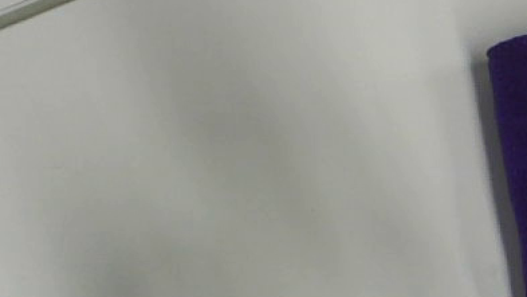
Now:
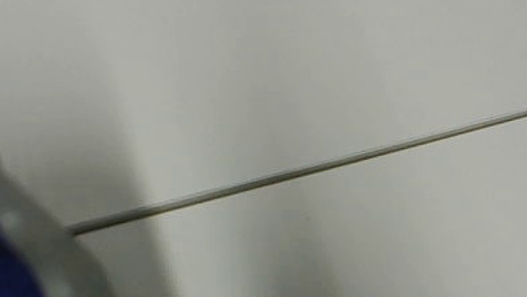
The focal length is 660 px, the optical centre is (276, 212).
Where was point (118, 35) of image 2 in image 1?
out of view
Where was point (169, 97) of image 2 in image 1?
out of view
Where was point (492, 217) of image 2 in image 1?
[269, 88]
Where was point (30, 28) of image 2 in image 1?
out of view
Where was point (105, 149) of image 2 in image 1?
out of view
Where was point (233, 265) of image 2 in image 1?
out of view
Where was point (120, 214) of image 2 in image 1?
out of view
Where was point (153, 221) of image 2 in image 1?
out of view
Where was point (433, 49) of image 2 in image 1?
out of view
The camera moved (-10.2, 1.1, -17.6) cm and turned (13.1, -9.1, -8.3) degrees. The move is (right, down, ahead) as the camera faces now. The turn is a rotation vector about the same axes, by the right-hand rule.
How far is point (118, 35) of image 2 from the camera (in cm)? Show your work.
Same point in image 1: out of view, so can't triangulate
Depth ~ 43.3 cm
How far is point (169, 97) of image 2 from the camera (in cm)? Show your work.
Same point in image 1: out of view, so can't triangulate
Depth ~ 43.0 cm
